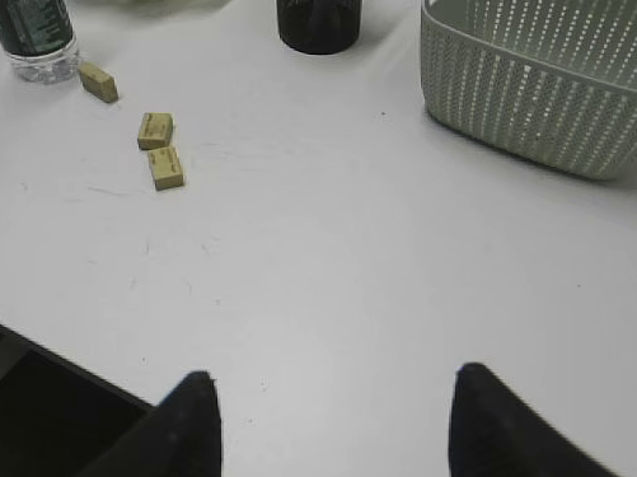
Q: Can the hand, opened 0.01 meters, get around the small yellowish eraser at 157,124?
A: nope
Q: Measure the basket at 572,85 to the tan eraser at 165,165, straight line.
A: ~0.290 meters
Q: Checking: how far is the small yellowish eraser at 157,124 from my camera right now?
A: ~0.487 meters
Q: For this image, determine the depth of the basket.
A: ~0.420 meters
